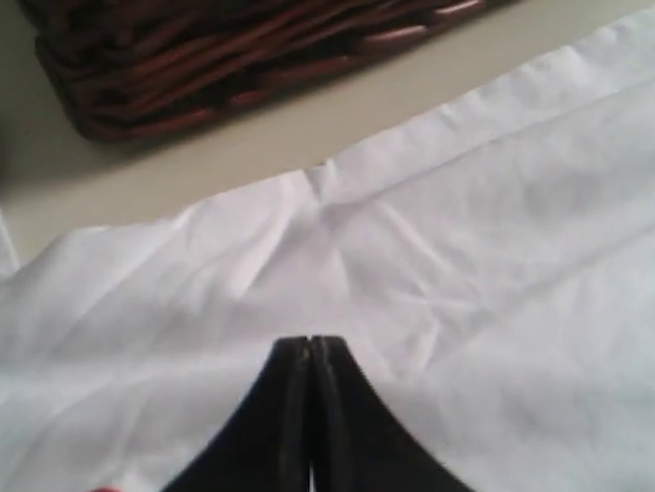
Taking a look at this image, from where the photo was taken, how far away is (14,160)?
0.23 m

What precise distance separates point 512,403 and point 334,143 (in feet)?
0.37

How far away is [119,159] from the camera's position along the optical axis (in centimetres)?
23.1

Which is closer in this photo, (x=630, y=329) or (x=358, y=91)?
(x=630, y=329)

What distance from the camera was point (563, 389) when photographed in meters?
0.17

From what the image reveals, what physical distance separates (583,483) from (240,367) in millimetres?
96

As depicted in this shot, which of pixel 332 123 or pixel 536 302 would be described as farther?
pixel 332 123

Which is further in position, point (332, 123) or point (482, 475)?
point (332, 123)

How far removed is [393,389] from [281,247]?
60mm

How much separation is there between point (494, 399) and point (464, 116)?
4.40 inches

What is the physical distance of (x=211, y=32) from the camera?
0.21m

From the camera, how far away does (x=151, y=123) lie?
22.4 centimetres

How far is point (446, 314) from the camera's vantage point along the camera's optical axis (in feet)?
0.63

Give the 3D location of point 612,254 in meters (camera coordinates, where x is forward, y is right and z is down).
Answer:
(0.199, 0.090, 0.002)

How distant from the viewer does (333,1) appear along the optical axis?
0.22 m

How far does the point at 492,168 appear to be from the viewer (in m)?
0.22

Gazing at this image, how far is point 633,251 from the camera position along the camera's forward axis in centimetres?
20.0

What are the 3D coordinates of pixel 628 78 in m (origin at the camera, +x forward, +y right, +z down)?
(0.244, 0.118, -0.066)

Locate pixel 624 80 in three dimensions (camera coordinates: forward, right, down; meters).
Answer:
(0.244, 0.116, -0.065)

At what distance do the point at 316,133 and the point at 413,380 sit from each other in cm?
10.4

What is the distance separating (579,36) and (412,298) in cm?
14.7
